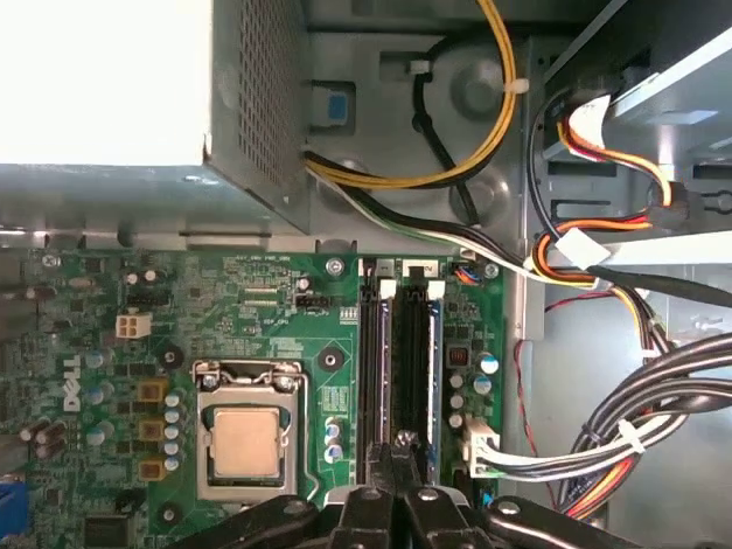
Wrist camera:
The scene depth at the surface at <218, 393> is 0.21 m.
The scene depth at the surface at <124, 306> is 0.21 m.
The scene depth at the surface at <429, 436> is 0.19 m.
The scene depth at the surface at <69, 41> is 0.07 m.
The scene depth at the surface at <48, 55> is 0.07 m.
The scene depth at the surface at <694, 67> is 0.12 m.
